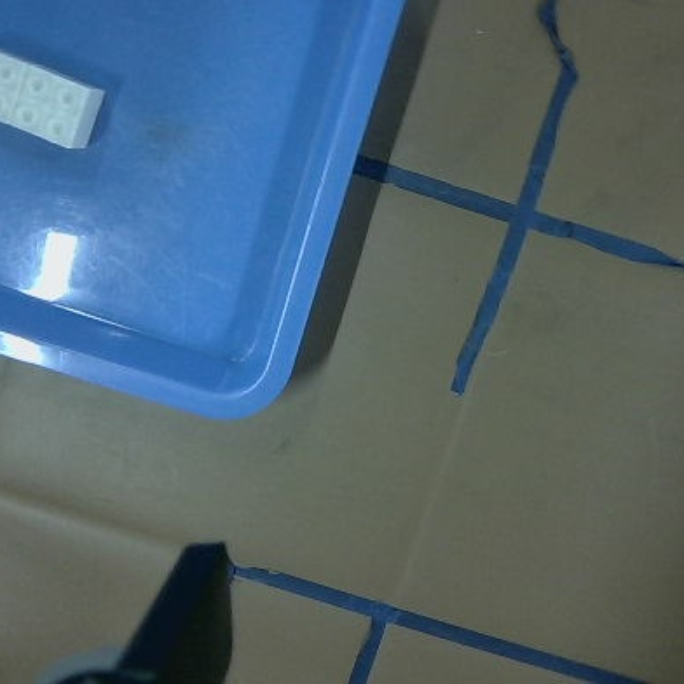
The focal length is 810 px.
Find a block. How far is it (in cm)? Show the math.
Pixel: (7, 89)
Opposite edges: (14, 126), (37, 67)
Size in the image = √((37 − 14)² + (126 − 67)²) = 63 px
True size ≈ 3.1 cm
Depth = focal length × true size / size in the image = 810 × 3.1 / 63 = 39.9 cm
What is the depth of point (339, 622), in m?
0.463
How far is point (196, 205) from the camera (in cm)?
42.6
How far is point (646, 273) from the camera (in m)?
0.423
